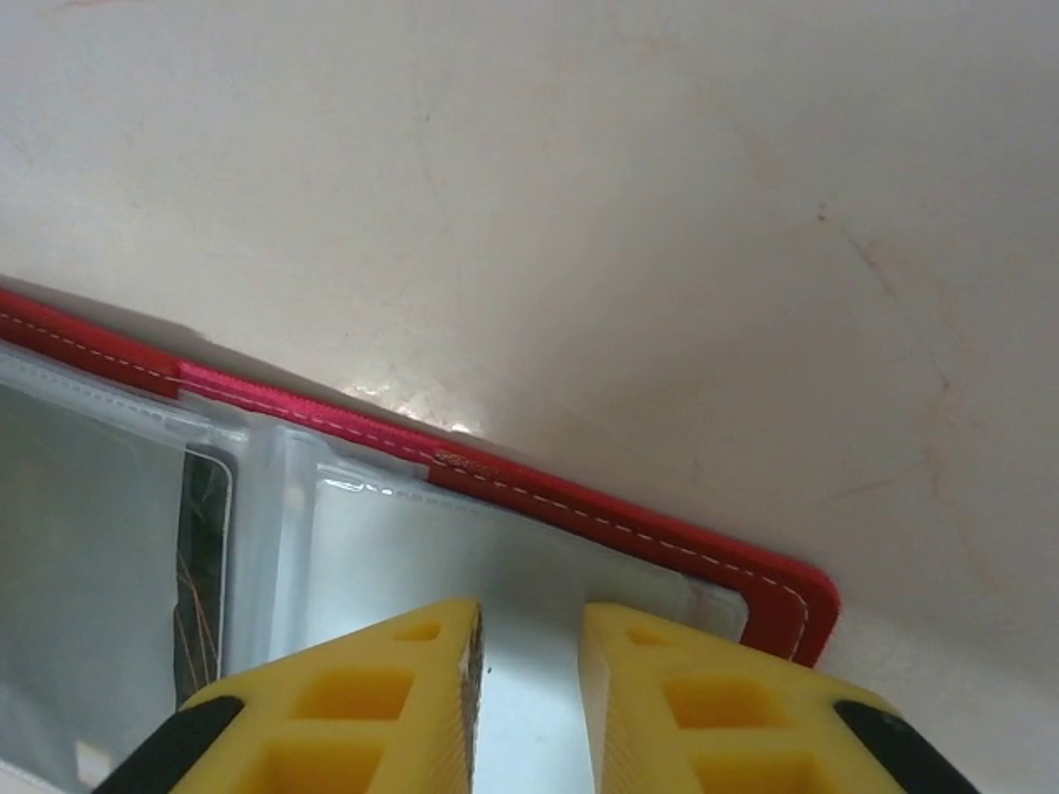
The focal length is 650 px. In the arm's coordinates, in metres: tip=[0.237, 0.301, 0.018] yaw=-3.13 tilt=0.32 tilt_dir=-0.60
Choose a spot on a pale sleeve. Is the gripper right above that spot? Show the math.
Pale sleeve: at (530, 571)
Going straight down, the gripper lands at: (542, 614)
Gap right in the image ~ -0.002 m
Gap up in the image ~ 0.007 m
Image right, in the arm's axes = (cos(yaw), sin(yaw)) = (cos(-3.13), sin(-3.13)) = (-1.000, -0.012)
Image up, in the arm's axes = (-sin(yaw), cos(yaw)) = (0.012, -1.000)
Move = gap right * image right + gap up * image up = -0.002 * (-1.000, -0.012) + 0.007 * (0.012, -1.000) = (0.002, -0.007) m
New position = tip + move = (0.237, 0.301) + (0.002, -0.007) = (0.239, 0.294) m
Length of the move = sqrt(0.002**2 + (-0.007)**2) = 0.007 m
Lined up (within 0.02 m)? 0.007 < 0.02, so yes
